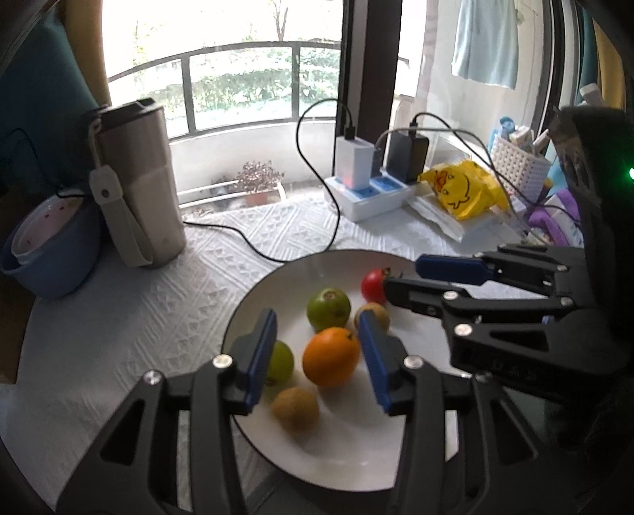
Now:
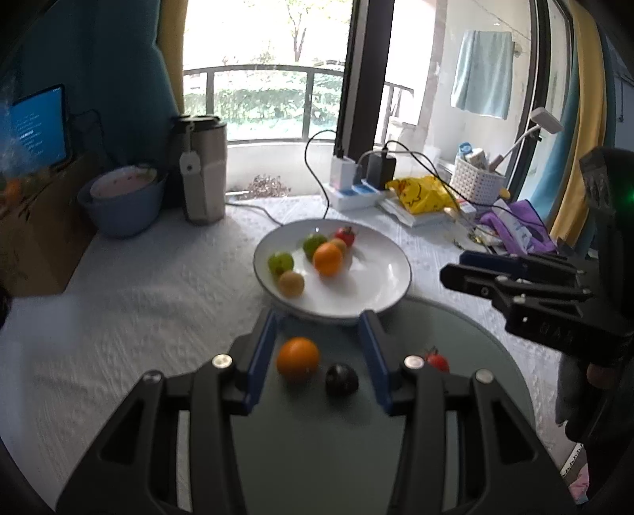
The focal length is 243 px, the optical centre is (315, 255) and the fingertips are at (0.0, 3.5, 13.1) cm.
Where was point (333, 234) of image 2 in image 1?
[358, 289]
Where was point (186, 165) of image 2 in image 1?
[99, 190]
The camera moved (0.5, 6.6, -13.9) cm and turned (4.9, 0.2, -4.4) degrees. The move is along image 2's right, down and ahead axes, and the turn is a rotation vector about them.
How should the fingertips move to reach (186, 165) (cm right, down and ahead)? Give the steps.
Same point in image 1: (99, 190)
Lens distortion: too large to triangulate
Depth ≈ 27.1 cm
Right of the camera ≈ -17.0 cm
Down from the camera ≈ -11.8 cm
Offset = (right, down, depth) - fingertips = (-17.0, -11.8, 27.1) - (0.0, 3.5, 13.1) = (-17.0, -15.3, 14.0) cm
Is that point where the fingertips would close? no
